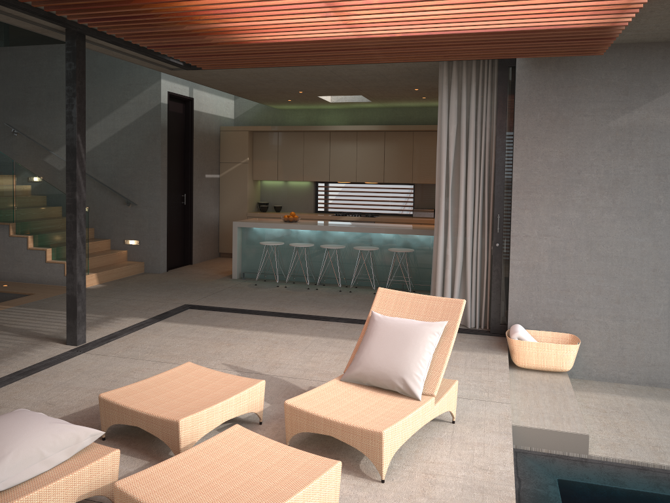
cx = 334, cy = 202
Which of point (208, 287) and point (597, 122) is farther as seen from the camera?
point (208, 287)

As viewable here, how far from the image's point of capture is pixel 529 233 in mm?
5794

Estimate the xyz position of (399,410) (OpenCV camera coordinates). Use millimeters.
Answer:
(382, 1232, 3427)

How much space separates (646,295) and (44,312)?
6.46 metres

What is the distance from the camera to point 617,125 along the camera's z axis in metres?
5.54

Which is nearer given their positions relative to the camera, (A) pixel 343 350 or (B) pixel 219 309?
(A) pixel 343 350

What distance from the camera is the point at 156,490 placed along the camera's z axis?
2.51m

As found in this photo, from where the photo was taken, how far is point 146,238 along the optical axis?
9.48 m

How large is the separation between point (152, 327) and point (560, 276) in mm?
4277

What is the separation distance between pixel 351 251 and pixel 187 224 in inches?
132

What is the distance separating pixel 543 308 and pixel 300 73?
4047 mm

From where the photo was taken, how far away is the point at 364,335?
4062 millimetres

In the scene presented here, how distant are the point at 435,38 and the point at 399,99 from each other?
509 centimetres

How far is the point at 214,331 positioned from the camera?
6118 millimetres

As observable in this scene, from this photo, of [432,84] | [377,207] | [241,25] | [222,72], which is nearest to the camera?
[241,25]

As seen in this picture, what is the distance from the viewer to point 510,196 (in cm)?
604

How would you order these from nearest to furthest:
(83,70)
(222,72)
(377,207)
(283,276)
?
(83,70)
(222,72)
(283,276)
(377,207)

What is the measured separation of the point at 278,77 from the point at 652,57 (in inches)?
175

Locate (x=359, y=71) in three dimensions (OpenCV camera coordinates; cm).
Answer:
(31, -164, 720)

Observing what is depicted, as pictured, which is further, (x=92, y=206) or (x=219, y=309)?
(x=92, y=206)

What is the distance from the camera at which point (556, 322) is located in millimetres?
5755

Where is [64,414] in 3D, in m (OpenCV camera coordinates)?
(-1.85, 1.45, 3.96)

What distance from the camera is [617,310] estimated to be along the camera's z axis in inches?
221
